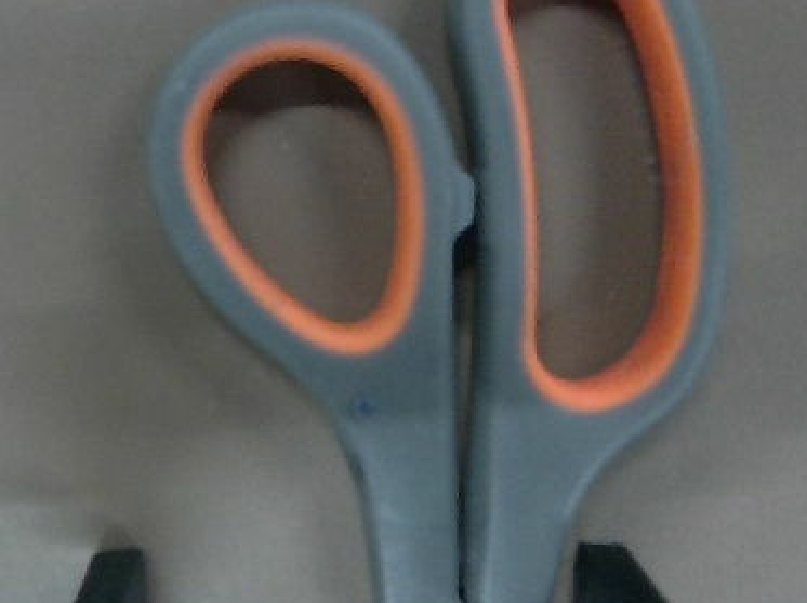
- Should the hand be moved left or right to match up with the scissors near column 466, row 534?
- right
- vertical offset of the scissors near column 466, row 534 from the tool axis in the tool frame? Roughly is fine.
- up 15 mm
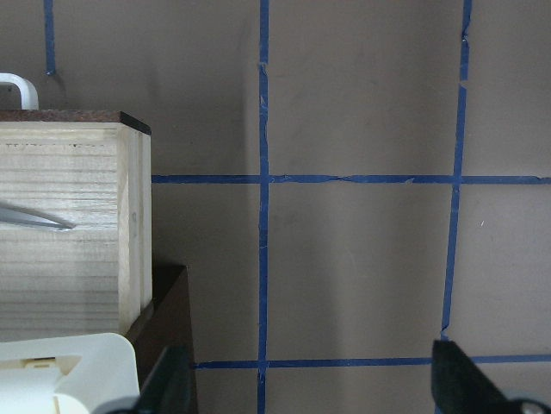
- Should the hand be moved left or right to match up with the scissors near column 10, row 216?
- left
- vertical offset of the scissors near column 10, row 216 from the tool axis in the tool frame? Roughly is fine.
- up 27 mm
